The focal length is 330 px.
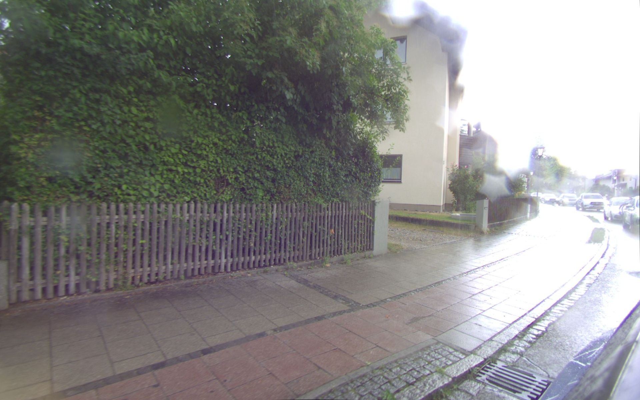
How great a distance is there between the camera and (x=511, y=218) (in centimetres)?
1391

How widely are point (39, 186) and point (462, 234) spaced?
10428mm

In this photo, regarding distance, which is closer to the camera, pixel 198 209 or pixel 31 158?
pixel 31 158

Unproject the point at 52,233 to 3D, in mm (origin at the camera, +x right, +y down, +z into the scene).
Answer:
(-2811, 382, 3534)

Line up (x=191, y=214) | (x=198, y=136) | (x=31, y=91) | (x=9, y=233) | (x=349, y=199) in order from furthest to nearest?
(x=349, y=199), (x=191, y=214), (x=198, y=136), (x=31, y=91), (x=9, y=233)

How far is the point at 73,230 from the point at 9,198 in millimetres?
661

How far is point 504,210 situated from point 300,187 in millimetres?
10887

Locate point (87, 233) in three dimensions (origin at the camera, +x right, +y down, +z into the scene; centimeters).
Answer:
(-258, 41, 375)

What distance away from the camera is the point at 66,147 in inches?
142

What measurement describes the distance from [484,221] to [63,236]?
1161 cm

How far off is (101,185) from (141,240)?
0.77 metres

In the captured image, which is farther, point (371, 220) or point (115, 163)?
point (371, 220)

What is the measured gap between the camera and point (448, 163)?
19.4 metres

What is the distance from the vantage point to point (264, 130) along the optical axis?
5132 mm

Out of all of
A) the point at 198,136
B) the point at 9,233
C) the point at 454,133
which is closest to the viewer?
the point at 9,233

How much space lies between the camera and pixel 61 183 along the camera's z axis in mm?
3640

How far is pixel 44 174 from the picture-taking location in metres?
3.51

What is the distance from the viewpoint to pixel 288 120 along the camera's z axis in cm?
558

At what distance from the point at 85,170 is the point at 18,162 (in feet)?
1.87

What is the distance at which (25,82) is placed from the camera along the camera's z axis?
11.4 feet

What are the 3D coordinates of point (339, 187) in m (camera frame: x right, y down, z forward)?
(0.45, -0.16, 6.39)

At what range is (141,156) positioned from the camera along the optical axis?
13.6 ft

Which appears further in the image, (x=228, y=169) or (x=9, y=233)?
(x=228, y=169)
